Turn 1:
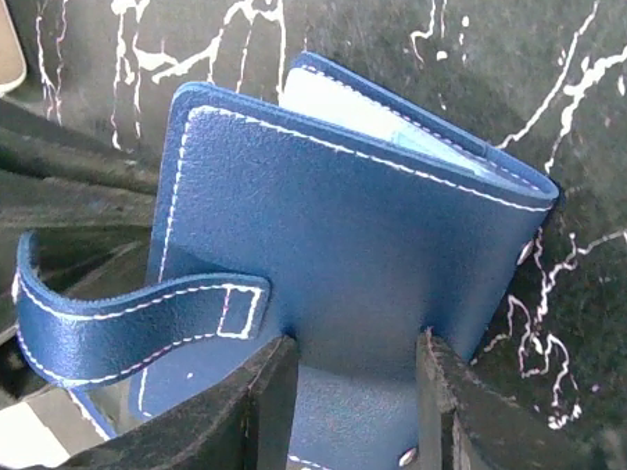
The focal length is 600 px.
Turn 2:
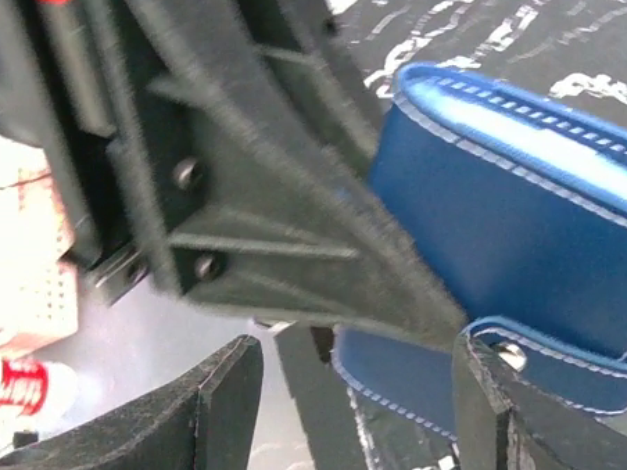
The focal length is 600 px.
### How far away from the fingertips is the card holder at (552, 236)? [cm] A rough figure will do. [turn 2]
6

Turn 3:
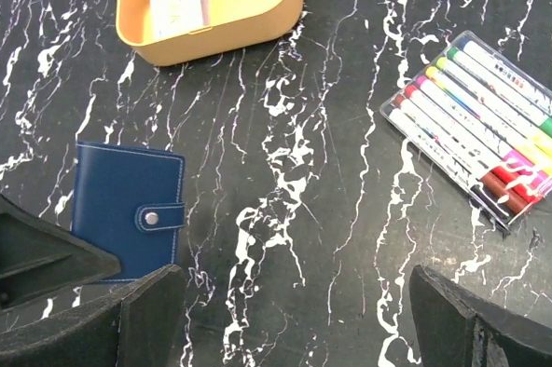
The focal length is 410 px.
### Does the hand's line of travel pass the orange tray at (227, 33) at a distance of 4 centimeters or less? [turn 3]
No.

